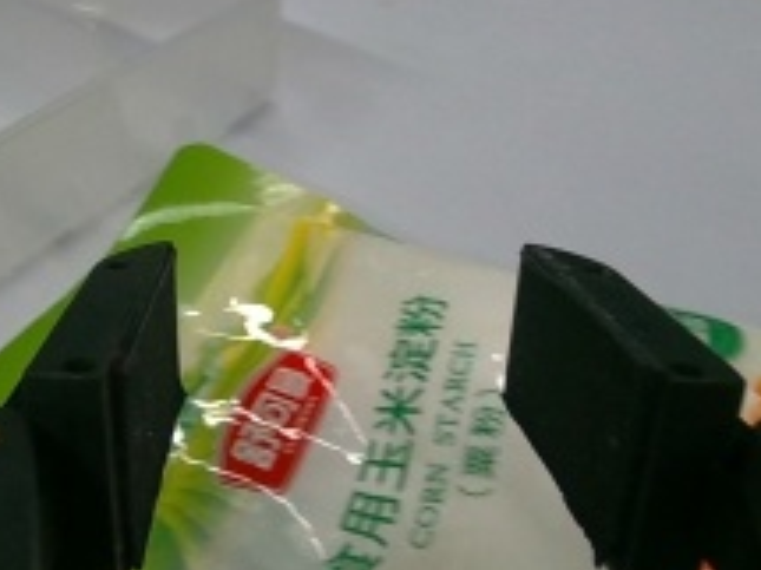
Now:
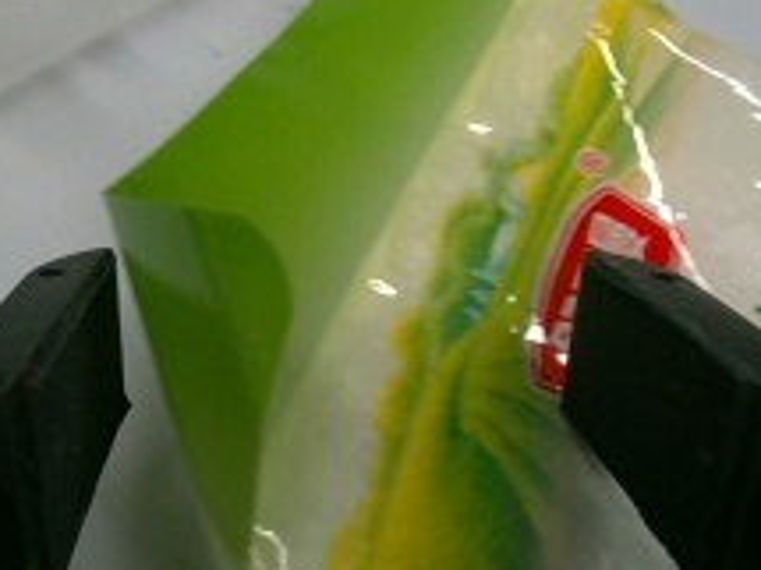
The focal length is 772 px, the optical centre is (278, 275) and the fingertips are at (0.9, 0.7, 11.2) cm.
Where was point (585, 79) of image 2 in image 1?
[279, 280]
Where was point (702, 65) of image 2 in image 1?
[352, 254]
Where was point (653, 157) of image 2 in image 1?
[319, 322]
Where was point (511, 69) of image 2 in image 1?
[228, 282]
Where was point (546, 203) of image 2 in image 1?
[240, 366]
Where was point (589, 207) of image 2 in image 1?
[274, 363]
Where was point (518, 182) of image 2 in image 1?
[222, 357]
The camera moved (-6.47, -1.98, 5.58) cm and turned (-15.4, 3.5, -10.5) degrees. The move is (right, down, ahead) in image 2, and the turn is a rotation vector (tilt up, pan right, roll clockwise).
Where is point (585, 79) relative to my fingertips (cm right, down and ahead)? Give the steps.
Same point in image 1: (279, 280)
Lens distortion: small
Without the rotation = (279, 280) rotated by (15.4, -3.5, 10.5) degrees = (250, 64)
Disparity in x = 250 − 585 = -335 px
Pixels from centre = 250 − 278 = -28 px
Depth = (focal length × move right − pixels from centre × move ahead) / disparity = (772 × (-6.47) − (-28) × 5.58) / (-335) = (-4994.84 − (-156.24)) / (-335) = -4838.6 / (-335) = 14.4 cm
Right of the camera = (x − centre x) × depth / focal length = (585 − 278) × 14.4 / 772 = 5.7 cm
Down from the camera = (y − centre y) × depth / focal length = (79 − 275) × 14.4 / 772 = -3.7 cm
Offset = (right, down, depth) − fingertips = (5.7, -3.7, 14.4) − (0.9, 0.7, 11.2) = (4.8, -4.4, 3.2) cm
Between the fingers? no
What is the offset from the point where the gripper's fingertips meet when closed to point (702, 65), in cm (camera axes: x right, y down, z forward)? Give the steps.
Same point in image 1: (352, 254)
Lens distortion: small
Without the rotation = (352, 254) rotated by (15.4, -3.5, 10.5) degrees = (329, 52)
Disparity in x = 329 − 702 = -373 px
Pixels from centre = 329 − 278 = 51 px
Depth = (focal length × move right − pixels from centre × move ahead) / disparity = (772 × (-6.47) − 51 × 5.58) / (-373) = (-4994.84 − 284.58) / (-373) = -5279.42 / (-373) = 14.2 cm
Right of the camera = (x − centre x) × depth / focal length = (702 − 278) × 14.2 / 772 = 7.8 cm
Down from the camera = (y − centre y) × depth / focal length = (65 − 275) × 14.2 / 772 = -3.9 cm
Offset = (right, down, depth) − fingertips = (7.8, -3.9, 14.2) − (0.9, 0.7, 11.2) = (6.9, -4.6, 3.0) cm
Between the fingers? no
